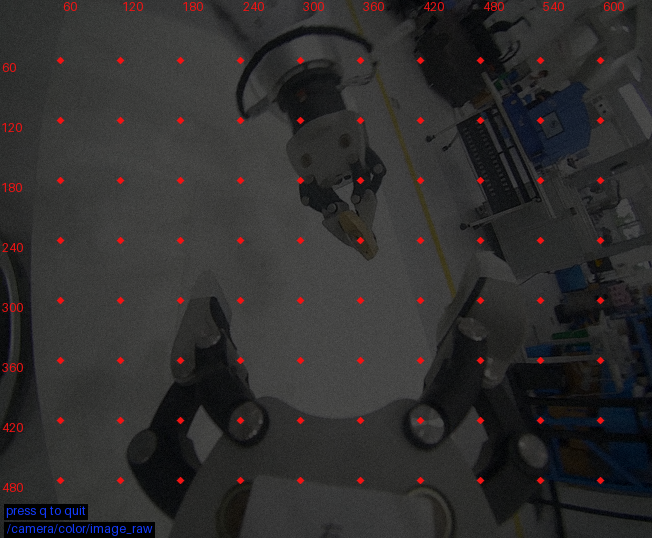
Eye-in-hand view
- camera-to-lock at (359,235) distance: 217 mm.
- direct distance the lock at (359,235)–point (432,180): 2600 mm.
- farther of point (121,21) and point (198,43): Point (198,43).
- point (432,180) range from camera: 2468 mm.
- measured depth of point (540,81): 4498 mm.
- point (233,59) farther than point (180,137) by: 98 mm.
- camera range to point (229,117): 416 mm.
